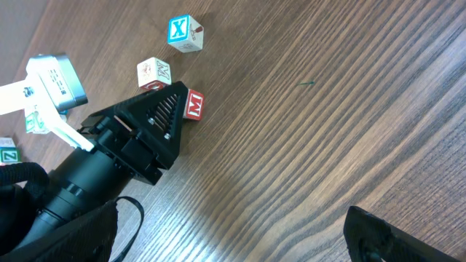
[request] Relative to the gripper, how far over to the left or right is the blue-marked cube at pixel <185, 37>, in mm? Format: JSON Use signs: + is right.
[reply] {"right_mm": -52}
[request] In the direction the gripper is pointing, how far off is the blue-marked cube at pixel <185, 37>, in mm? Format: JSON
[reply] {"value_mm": 207}
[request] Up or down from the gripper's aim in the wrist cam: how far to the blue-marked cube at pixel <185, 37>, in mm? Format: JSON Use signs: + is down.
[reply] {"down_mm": -57}
